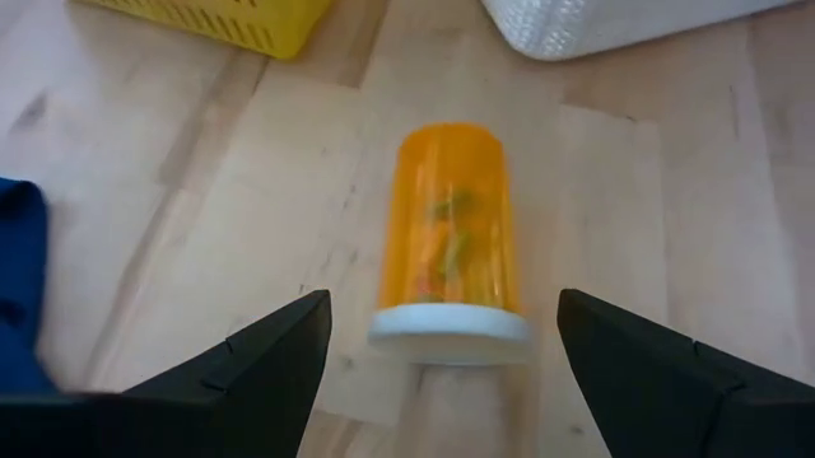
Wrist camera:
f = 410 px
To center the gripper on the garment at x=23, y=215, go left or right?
left
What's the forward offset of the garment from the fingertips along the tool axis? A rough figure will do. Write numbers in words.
four centimetres
